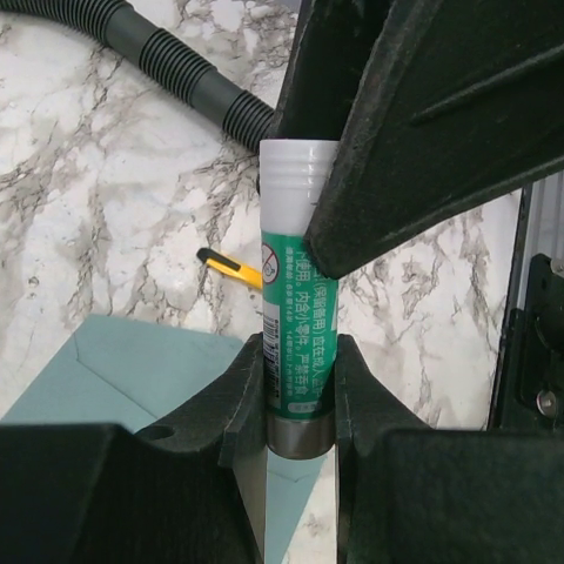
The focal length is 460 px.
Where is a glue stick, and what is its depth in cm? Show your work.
Position in the image: (300, 299)
Opposite edges: (263, 299), (336, 299)
Size in the image = 336 - 263 = 73 px
Actual size ≈ 1.8 cm
Distance = focal length · actual size / size in the image = 460 · 1.8 / 73 = 11.3 cm
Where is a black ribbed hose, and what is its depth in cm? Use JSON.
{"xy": [163, 58], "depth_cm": 43.6}
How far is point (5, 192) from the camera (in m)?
0.368
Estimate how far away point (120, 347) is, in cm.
35.5
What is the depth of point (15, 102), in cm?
40.1
